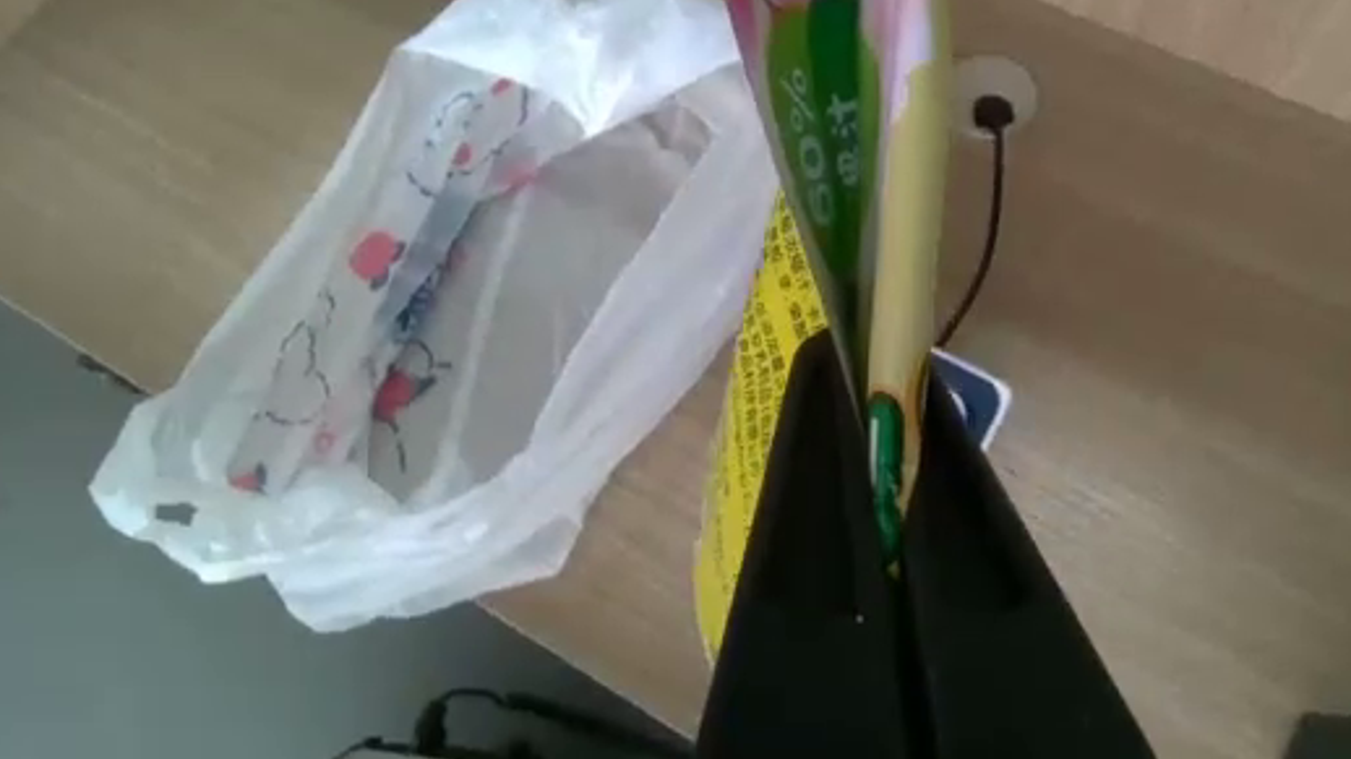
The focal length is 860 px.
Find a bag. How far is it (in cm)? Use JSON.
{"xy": [447, 350], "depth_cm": 48.5}
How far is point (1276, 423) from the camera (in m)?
0.451
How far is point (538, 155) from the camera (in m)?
0.504
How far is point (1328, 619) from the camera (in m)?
0.420
